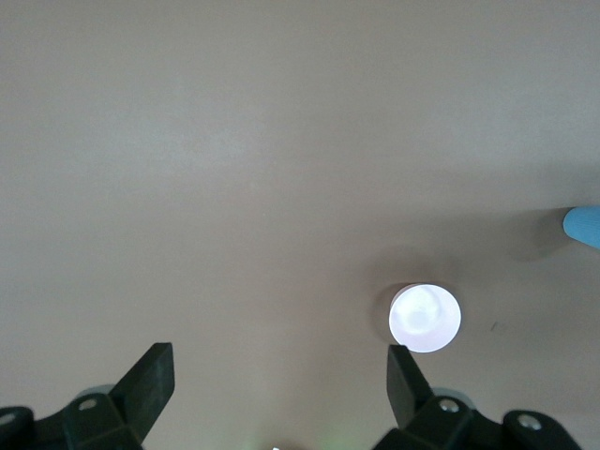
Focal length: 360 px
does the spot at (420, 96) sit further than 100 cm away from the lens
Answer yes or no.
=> No
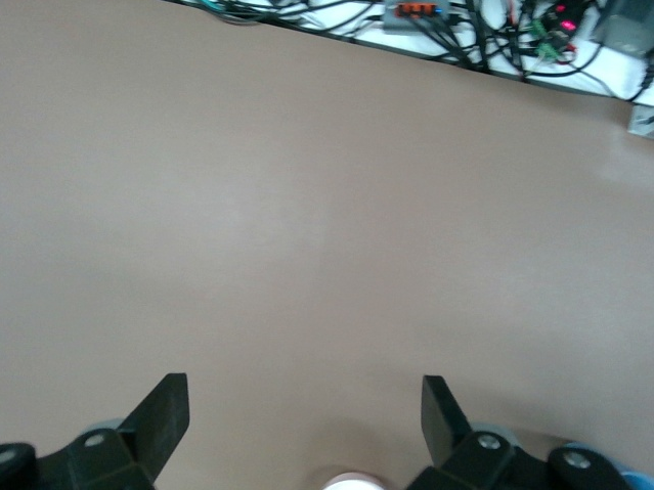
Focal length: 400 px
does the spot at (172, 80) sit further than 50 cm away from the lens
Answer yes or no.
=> Yes
